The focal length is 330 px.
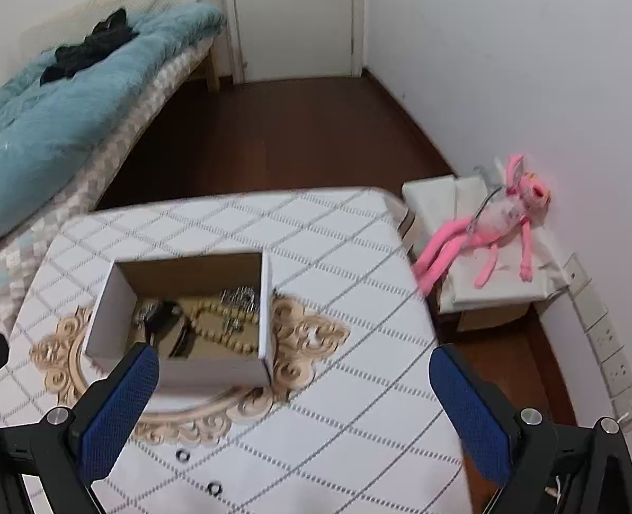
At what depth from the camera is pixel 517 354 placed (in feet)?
2.452

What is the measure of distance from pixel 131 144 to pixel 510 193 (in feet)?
3.265

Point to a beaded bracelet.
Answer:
(222,335)

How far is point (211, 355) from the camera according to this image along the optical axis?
12.48 inches

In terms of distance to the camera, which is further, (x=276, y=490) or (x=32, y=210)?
(x=32, y=210)

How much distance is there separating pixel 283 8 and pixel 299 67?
0.461 meters

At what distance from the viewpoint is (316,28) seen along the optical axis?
1809 mm

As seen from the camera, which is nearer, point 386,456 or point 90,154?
point 386,456

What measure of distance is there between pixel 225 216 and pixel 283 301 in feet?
0.562

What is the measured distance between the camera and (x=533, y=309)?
75.1 cm

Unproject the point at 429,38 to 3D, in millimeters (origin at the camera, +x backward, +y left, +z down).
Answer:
(-1092, -494, -907)

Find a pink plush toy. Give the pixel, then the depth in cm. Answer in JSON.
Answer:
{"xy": [492, 221], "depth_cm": 73.3}

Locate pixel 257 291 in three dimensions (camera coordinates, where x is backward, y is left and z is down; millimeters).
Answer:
(-364, 65, 39)

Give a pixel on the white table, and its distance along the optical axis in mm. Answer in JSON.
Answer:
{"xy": [349, 423], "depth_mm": 275}

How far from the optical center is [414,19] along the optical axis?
116.0cm

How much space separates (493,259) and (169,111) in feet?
6.489

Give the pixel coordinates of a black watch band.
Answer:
[165,325]

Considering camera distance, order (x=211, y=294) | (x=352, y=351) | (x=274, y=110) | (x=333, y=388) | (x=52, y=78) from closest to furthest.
(x=333, y=388) → (x=352, y=351) → (x=211, y=294) → (x=52, y=78) → (x=274, y=110)

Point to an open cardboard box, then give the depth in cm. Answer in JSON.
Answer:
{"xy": [216, 372], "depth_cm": 26.5}

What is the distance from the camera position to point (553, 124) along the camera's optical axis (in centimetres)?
58.4

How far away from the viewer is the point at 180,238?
0.431 metres

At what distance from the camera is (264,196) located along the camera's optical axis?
489mm

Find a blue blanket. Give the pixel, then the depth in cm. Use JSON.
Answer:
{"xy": [31, 136], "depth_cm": 41.6}
